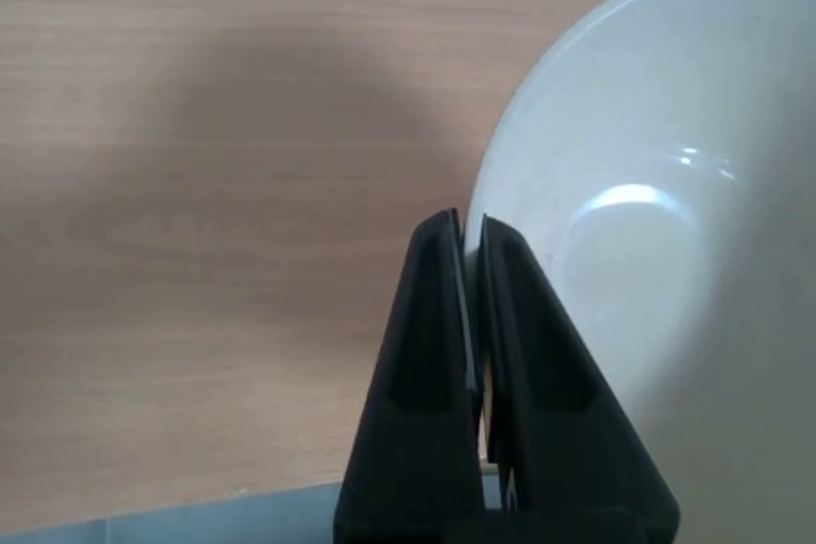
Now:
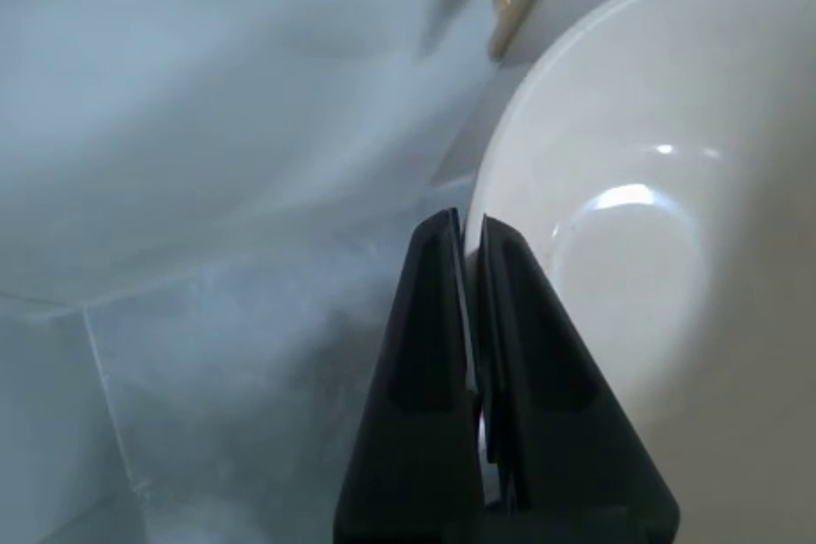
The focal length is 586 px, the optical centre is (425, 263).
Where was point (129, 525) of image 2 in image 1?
out of view
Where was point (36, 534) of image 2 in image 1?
out of view
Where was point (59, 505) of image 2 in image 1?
out of view
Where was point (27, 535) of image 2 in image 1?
out of view
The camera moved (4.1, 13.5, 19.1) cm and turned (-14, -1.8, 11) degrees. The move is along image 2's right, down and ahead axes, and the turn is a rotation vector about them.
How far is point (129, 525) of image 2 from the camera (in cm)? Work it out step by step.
In image 1: out of view, so can't triangulate
Estimated depth ≈ 68.8 cm
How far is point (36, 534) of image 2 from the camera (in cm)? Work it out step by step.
In image 1: out of view, so can't triangulate
Estimated depth ≈ 50.8 cm
